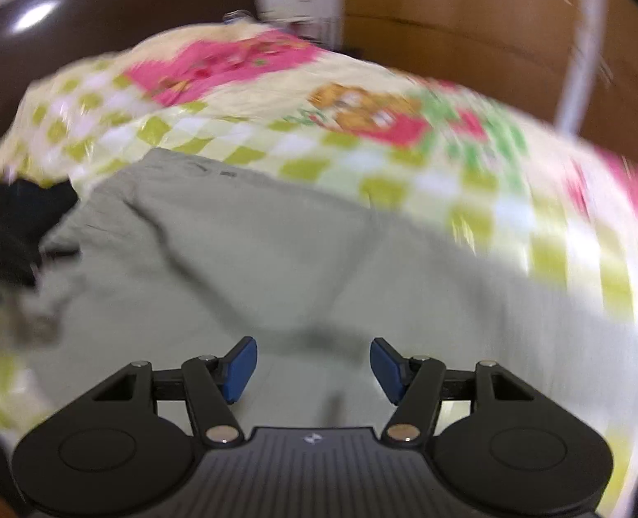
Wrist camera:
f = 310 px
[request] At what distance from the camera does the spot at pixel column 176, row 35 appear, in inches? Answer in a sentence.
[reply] The spot at pixel column 176, row 35 lies at roughly 27.9 inches from the camera.
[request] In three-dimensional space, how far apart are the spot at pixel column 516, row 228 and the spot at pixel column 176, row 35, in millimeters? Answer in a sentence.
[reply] The estimated distance from the spot at pixel column 176, row 35 to the spot at pixel column 516, row 228 is 1052 millimeters.
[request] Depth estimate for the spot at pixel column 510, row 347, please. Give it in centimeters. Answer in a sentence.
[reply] The distance from the camera to the spot at pixel column 510, row 347 is 22.3 centimeters.
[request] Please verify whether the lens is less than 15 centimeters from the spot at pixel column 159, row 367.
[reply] No.
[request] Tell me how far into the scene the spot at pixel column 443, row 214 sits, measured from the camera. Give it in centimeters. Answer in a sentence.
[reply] The camera sees the spot at pixel column 443, row 214 at a depth of 34.3 centimeters.
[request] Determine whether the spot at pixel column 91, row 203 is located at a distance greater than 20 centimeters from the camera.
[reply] Yes.
